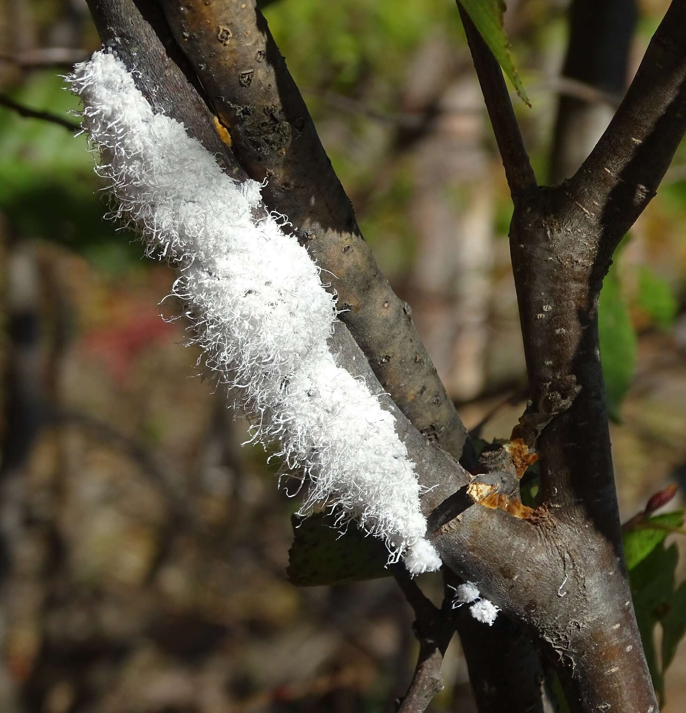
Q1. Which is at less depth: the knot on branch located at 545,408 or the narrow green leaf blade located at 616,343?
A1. knot on branch

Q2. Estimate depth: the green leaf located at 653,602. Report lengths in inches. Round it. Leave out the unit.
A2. 8

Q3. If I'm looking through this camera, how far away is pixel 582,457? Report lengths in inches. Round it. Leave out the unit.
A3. 6

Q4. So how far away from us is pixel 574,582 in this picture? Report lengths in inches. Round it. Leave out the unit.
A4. 6

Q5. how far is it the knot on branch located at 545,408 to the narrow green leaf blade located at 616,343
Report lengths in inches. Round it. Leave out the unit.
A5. 4

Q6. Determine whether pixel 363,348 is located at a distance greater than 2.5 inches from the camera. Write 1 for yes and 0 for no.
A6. 1

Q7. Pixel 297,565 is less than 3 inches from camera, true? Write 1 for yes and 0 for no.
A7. 0

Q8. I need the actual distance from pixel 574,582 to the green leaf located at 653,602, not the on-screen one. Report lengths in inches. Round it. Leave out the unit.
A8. 2

